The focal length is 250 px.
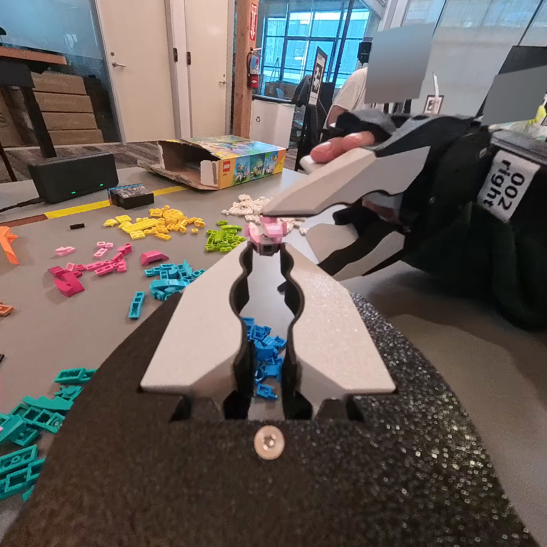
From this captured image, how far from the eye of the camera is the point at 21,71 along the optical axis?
1053 mm

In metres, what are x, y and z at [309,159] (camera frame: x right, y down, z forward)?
(0.025, -0.078, 0.167)

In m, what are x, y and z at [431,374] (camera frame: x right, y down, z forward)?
(0.042, 0.027, 0.068)

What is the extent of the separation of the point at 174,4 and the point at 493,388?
4.920m

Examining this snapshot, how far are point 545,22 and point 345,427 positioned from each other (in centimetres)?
704.5

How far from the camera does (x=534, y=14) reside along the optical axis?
13.109ft

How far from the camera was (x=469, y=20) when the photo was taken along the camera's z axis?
14.484 feet

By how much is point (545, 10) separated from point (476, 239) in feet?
22.315

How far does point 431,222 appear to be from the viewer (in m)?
0.183

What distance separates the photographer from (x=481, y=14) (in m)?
4.310

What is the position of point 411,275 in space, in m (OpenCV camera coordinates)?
(0.187, 0.001, 0.344)

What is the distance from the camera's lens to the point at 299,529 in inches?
1.59

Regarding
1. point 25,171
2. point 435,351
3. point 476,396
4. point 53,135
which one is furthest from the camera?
point 53,135

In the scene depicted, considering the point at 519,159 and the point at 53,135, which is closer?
the point at 519,159

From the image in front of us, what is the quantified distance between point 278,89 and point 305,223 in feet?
17.751

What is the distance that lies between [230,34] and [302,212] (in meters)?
5.650

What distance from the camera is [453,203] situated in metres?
0.183

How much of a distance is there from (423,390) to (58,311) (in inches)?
10.65

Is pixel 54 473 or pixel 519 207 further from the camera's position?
pixel 519 207

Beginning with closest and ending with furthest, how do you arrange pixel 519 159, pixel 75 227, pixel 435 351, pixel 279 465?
pixel 279 465 < pixel 519 159 < pixel 435 351 < pixel 75 227

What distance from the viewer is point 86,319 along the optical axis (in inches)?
8.32

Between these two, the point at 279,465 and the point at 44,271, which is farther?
the point at 44,271

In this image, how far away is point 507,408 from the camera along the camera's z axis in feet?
0.664
